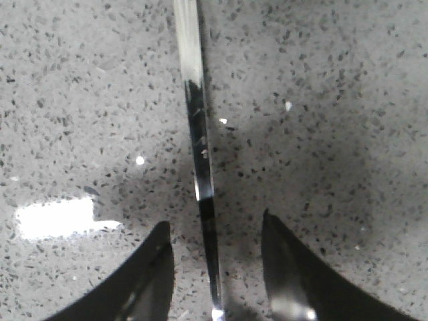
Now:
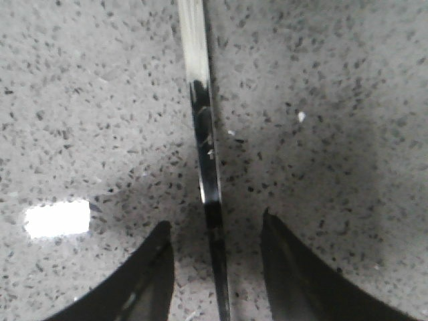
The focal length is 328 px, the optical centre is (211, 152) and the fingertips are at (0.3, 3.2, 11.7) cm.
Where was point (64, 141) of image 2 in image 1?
[64, 128]
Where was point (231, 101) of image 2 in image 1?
[223, 91]
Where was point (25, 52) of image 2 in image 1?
[26, 42]
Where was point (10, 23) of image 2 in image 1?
[11, 14]
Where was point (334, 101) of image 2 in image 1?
[319, 91]
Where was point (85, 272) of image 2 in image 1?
[84, 253]
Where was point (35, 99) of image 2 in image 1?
[36, 88]
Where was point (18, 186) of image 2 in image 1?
[19, 170]
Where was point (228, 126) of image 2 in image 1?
[219, 114]
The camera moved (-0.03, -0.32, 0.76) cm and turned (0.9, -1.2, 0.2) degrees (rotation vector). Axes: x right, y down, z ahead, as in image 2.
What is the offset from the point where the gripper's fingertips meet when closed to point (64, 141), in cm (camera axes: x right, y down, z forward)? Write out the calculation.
In image 1: (64, 128)
Lens distortion: small
With the camera's turn undone = (64, 128) rotated by (-0.9, 1.2, -0.2) degrees = (72, 134)
Disparity in x = 72 - 64 = 8 px, too small to triangulate
Estimated depth: about 12.5 cm
Right of the camera = (x - centre x) * depth / focal length = (64 - 211) * 12.5 / 328 = -5.6 cm
Down from the camera = (y - centre y) * depth / focal length = (141 - 152) * 12.5 / 328 = -0.4 cm
From the fingertips = (right, down, depth) - fingertips = (-5.6, -0.4, 12.5) - (0.3, 3.2, 11.7) = (-5.9, -3.6, 0.8) cm
Between the fingers? no
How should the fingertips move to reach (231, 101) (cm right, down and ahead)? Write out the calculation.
In image 1: (223, 91)
Lens distortion: small
With the camera's turn undone = (223, 91) rotated by (-0.9, 1.2, -0.2) degrees = (230, 96)
Disparity in y = 96 - 101 = -5 px, too small to triangulate
Estimated depth: about 12.4 cm
Right of the camera = (x - centre x) * depth / focal length = (231 - 211) * 12.4 / 328 = 0.8 cm
Down from the camera = (y - centre y) * depth / focal length = (101 - 152) * 12.4 / 328 = -1.9 cm
From the fingertips = (right, down, depth) - fingertips = (0.8, -1.9, 12.4) - (0.3, 3.2, 11.7) = (0.5, -5.1, 0.7) cm
Between the fingers? no
